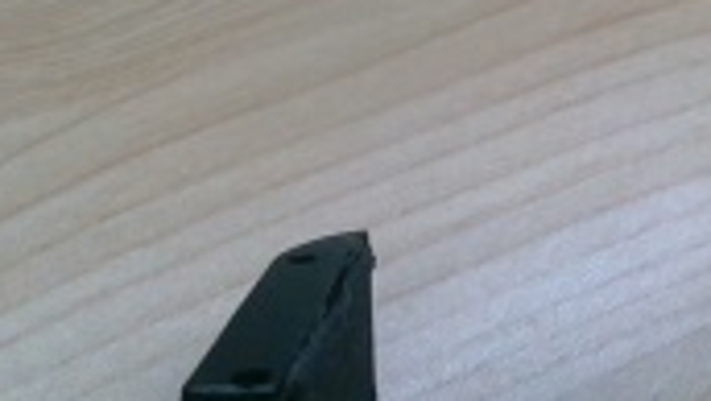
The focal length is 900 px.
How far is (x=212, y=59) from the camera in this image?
161mm

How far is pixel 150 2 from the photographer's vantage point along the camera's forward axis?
0.17 m

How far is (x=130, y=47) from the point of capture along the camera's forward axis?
163 mm

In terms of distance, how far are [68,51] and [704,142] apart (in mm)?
109

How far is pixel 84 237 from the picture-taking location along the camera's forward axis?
13.8cm

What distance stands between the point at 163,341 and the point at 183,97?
4.6 cm

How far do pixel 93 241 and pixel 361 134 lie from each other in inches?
1.74

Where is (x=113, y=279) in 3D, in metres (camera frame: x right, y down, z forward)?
(-0.034, 0.011, 0.133)

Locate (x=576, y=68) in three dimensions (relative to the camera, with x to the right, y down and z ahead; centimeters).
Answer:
(4.0, -2.4, 15.9)

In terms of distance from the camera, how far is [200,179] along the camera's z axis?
145 millimetres

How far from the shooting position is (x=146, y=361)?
12.5 cm

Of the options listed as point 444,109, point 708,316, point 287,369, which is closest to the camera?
point 287,369

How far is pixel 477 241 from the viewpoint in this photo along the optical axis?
136 mm

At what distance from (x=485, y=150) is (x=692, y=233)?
3.6 cm

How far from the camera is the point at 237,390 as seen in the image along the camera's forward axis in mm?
69

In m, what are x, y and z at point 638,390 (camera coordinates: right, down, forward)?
(0.040, 0.027, 0.120)

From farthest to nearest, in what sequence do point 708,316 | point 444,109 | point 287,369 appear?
point 444,109 > point 708,316 > point 287,369

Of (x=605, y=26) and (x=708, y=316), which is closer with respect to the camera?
(x=708, y=316)

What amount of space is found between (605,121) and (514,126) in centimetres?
1.6

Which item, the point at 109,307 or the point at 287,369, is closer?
the point at 287,369

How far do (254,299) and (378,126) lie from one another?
2.81 inches

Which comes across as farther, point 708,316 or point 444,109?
point 444,109

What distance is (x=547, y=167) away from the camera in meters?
0.15
